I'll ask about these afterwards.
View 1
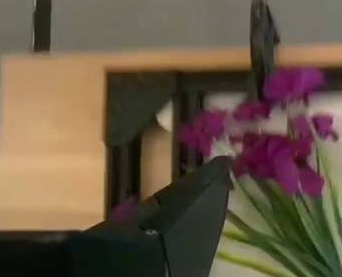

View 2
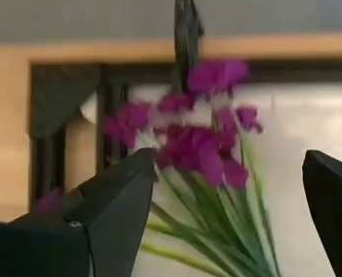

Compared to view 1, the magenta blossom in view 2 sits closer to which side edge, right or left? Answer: left
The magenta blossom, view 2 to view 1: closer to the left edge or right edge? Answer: right edge
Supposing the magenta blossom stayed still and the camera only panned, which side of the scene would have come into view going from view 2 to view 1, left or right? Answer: left
